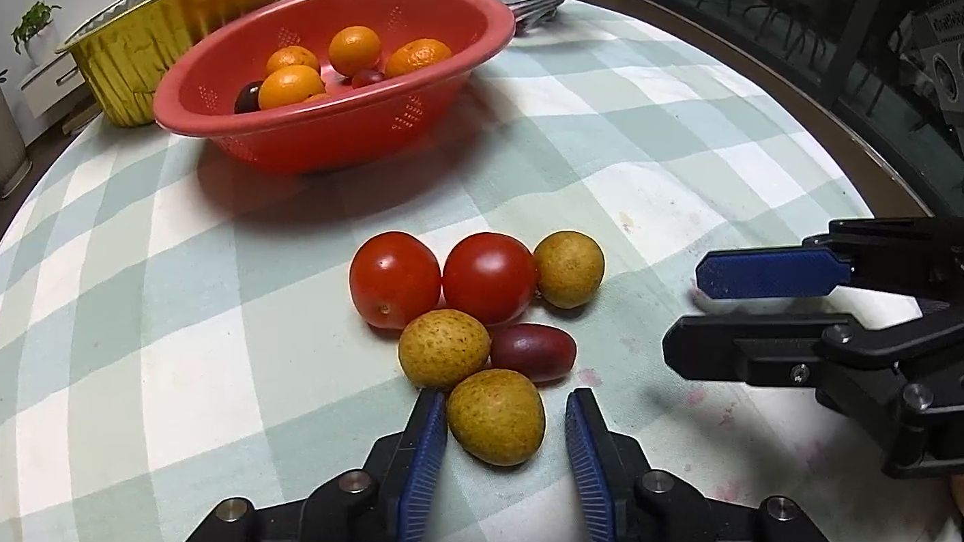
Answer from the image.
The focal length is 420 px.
Comparing how far the small orange @ (421, 52) and the speckled tan round fruit @ (497, 410) are from the camera, the nearer is the speckled tan round fruit.
The depth of the red colander bowl is 14.9 centimeters.
To fit around the speckled tan round fruit @ (497, 410), the fingers should spread 2.7 centimeters.
